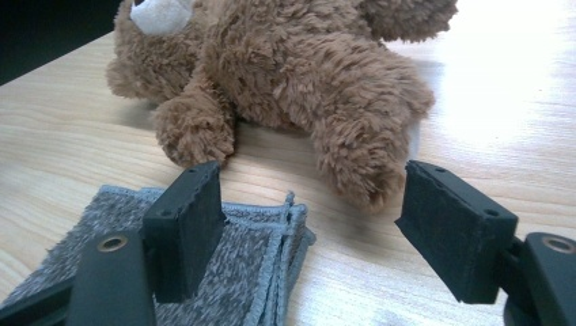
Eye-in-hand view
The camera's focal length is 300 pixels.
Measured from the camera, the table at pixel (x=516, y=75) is 24.7 cm away.
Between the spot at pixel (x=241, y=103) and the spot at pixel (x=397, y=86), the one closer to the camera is the spot at pixel (x=397, y=86).
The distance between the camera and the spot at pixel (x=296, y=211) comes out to 15.3 cm.
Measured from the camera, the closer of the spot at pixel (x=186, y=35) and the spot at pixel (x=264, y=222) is the spot at pixel (x=264, y=222).
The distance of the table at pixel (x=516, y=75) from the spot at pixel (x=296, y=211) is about 23.3 cm.
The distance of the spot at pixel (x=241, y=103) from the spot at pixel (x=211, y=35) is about 5.5 cm.
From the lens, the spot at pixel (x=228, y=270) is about 14.4 cm away.
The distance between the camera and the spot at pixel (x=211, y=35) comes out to 22.2 cm.
